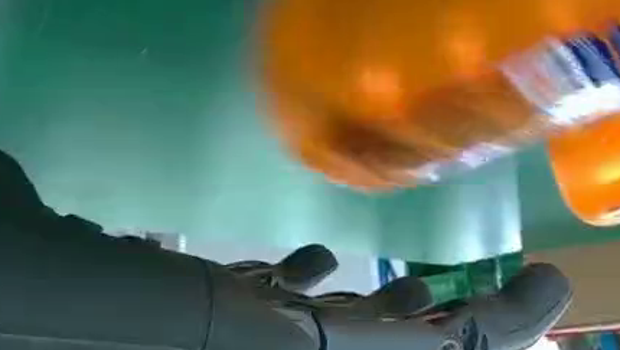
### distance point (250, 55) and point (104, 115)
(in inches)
3.6

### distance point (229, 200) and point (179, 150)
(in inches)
4.5

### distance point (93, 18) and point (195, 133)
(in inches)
4.6

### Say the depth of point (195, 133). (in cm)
34.4

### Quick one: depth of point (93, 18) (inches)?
9.2

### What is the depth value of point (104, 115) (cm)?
31.7

